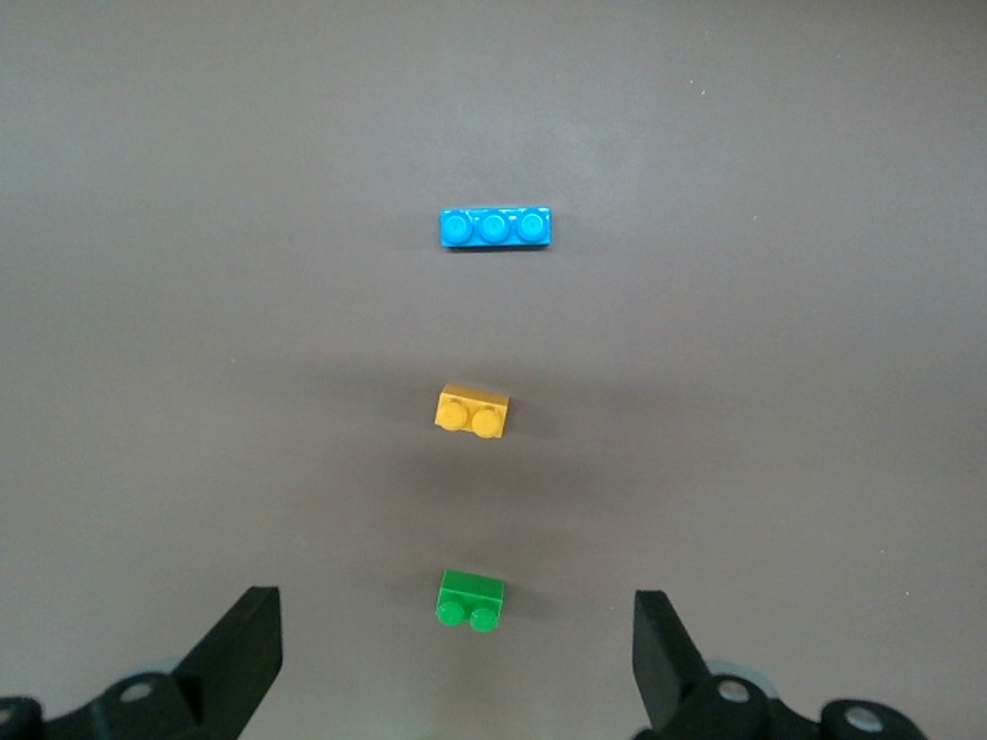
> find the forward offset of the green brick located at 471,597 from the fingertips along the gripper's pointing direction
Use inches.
15.8in
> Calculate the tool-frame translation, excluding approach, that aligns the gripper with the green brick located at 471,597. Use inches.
Left 0.7in, down 7.4in
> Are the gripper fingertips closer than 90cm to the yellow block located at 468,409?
Yes
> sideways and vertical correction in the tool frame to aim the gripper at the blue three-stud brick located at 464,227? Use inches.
Left 0.7in, up 6.2in
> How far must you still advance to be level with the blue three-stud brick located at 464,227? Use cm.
34.8cm
